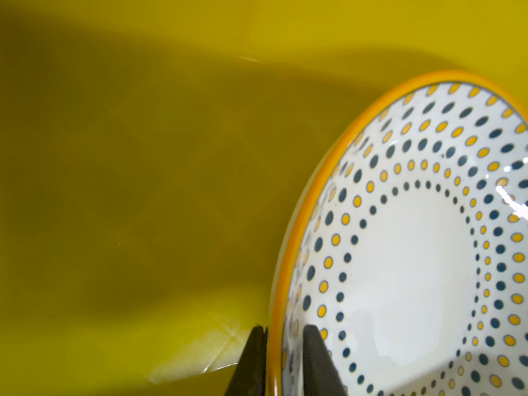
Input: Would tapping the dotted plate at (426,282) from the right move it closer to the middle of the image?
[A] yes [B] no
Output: A
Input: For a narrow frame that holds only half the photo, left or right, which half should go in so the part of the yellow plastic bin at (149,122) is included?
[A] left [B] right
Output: A
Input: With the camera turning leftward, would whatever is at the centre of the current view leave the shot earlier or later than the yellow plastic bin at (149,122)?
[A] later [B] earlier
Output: B
